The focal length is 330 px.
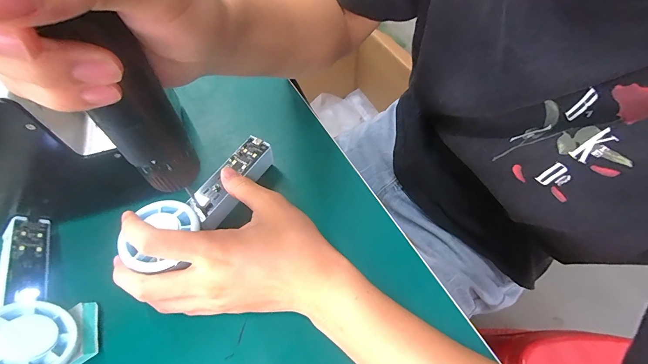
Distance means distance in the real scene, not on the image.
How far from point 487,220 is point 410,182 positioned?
112 millimetres

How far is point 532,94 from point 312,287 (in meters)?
0.207

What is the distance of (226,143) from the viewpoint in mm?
356

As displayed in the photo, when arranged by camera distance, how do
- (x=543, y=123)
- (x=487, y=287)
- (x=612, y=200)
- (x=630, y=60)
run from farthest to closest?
(x=487, y=287) → (x=543, y=123) → (x=612, y=200) → (x=630, y=60)

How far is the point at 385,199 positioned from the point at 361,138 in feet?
0.381

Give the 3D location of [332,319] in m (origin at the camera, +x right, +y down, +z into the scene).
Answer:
(0.006, 0.094, 0.224)

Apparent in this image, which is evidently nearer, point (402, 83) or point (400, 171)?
point (400, 171)

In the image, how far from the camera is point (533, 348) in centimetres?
51.0

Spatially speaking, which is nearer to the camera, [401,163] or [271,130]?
[271,130]

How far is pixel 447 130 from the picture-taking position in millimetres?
381

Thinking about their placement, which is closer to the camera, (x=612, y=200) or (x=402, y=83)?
(x=612, y=200)

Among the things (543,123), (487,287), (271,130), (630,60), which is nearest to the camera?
(630,60)

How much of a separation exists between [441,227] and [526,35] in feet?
0.954

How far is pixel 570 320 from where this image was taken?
901 millimetres

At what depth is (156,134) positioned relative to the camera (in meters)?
0.169

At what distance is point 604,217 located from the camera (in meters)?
0.217

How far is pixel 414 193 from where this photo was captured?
47.0 cm

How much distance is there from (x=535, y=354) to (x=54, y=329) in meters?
0.599

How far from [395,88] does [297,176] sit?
817 mm

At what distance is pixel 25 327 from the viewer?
0.219m

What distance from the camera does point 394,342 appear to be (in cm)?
20.1

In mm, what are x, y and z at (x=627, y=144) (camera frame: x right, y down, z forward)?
(170, -21, 183)

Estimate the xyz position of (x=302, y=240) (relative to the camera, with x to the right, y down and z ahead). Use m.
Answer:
(-0.015, 0.042, 0.237)
